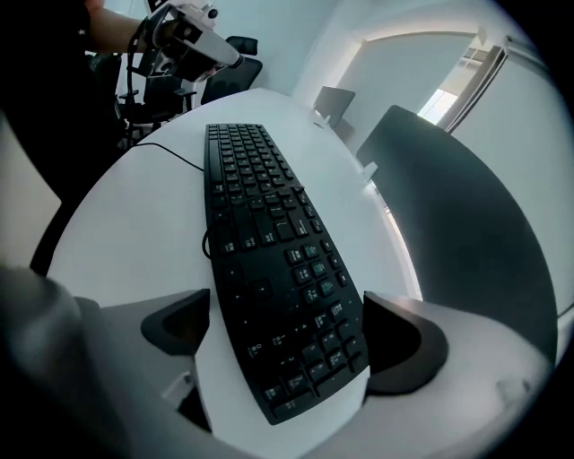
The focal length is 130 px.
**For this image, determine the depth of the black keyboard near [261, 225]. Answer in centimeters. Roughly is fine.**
13

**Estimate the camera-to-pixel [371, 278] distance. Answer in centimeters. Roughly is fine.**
17

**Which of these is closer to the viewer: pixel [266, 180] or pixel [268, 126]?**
pixel [266, 180]

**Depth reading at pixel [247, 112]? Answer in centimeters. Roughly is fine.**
36

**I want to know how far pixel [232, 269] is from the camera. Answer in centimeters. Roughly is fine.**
11

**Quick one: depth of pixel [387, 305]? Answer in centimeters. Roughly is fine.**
7

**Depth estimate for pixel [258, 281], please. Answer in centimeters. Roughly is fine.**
11

